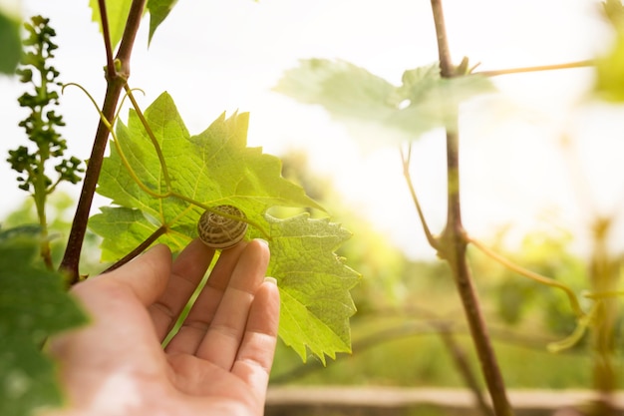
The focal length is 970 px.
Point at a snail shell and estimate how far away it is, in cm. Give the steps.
Position in the image: (221, 227)
Opposite edges: (198, 232), (246, 222)
Apparent size = √((246 - 198)² + (232 - 222)²) = 49 px
Actual size ≈ 2.8 cm
Depth = focal length × actual size / apparent size = 970 × 2.8 / 49 = 55.4 cm
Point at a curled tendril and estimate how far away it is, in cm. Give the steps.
Position in the image: (158, 153)
Opposite edges: (69, 83), (270, 238)
Apparent size = √((270 - 69)² + (238 - 83)²) = 254 px
Actual size ≈ 13.5 cm
Depth = focal length × actual size / apparent size = 970 × 13.5 / 254 = 51.6 cm
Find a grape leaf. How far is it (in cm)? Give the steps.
Position in the image: (221, 185)
Opposite edges: (116, 135), (353, 308)
Apparent size = √((353 - 116)² + (308 - 135)²) = 293 px
Actual size ≈ 16.8 cm
Depth = focal length × actual size / apparent size = 970 × 16.8 / 293 = 55.6 cm
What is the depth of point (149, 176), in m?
0.560
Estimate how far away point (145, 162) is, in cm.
55.4
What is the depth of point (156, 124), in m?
0.541
